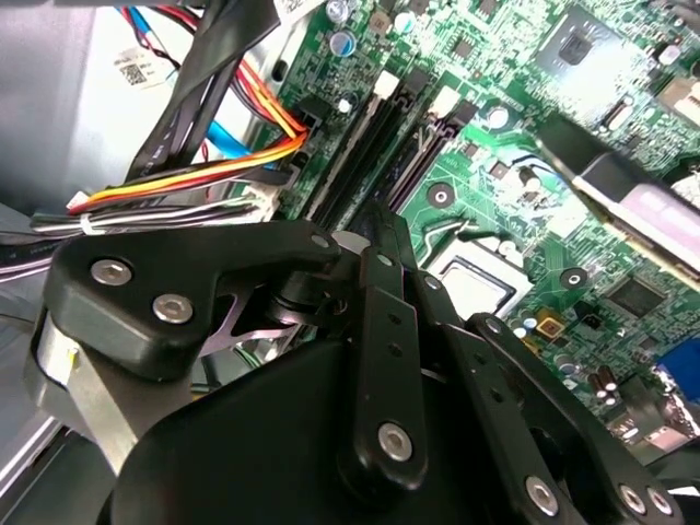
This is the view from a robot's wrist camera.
closer to camera (the point at (253,410) vs the point at (432,186)) ... the point at (253,410)
the point at (115,125) depth from viewpoint ... 20.9 centimetres
the point at (527,38) depth (from camera) ... 15.3 centimetres
nearer item, the point at (463,94) vs the point at (338,219) ... the point at (463,94)
measured depth of the point at (47,67) ... 19.9 centimetres
